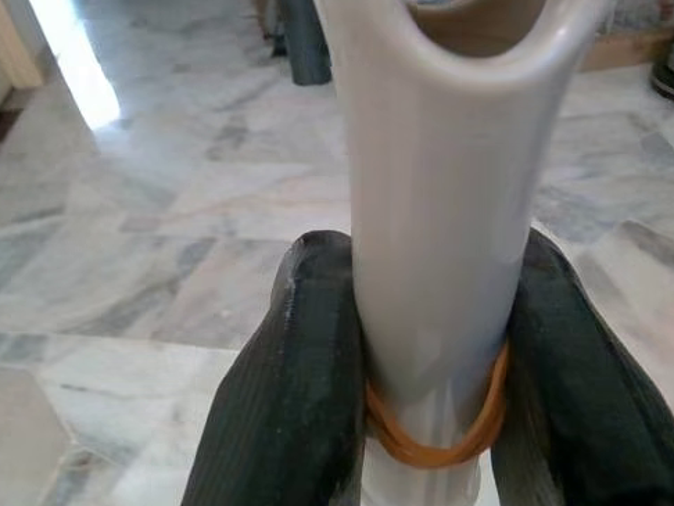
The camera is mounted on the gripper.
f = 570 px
Pixel (94, 325) is at a depth of 45.4 inches.
The range from the camera to pixel (527, 293) is 2.8 inches.
The camera sees pixel (43, 499) at a depth of 36.2 inches.
The picture puts pixel (422, 390) at a depth of 2.8 inches.
Pixel (542, 269) is at a depth of 2.9 inches.
